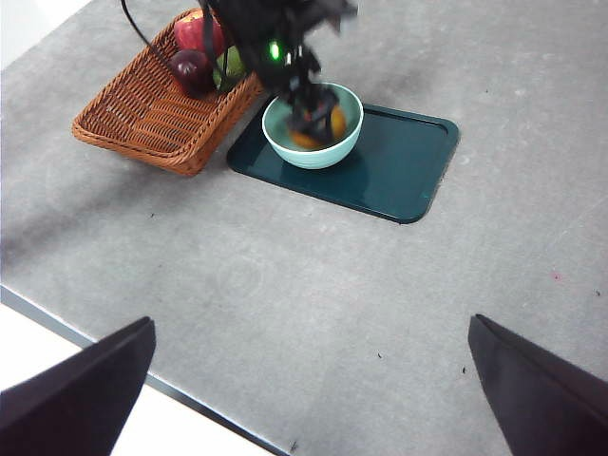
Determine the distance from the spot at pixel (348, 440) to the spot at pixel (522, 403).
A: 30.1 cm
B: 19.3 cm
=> A
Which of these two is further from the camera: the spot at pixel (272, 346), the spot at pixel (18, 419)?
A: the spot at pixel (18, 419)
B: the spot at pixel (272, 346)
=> B
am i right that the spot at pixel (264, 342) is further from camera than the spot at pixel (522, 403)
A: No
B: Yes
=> B
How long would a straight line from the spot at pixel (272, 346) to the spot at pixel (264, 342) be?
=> 0.9 cm
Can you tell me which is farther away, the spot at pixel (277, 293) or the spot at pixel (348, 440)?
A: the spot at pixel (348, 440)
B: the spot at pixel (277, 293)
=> B
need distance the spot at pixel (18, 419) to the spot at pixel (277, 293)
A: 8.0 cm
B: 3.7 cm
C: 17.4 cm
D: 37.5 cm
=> D
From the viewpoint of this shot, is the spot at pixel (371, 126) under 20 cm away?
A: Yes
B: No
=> B
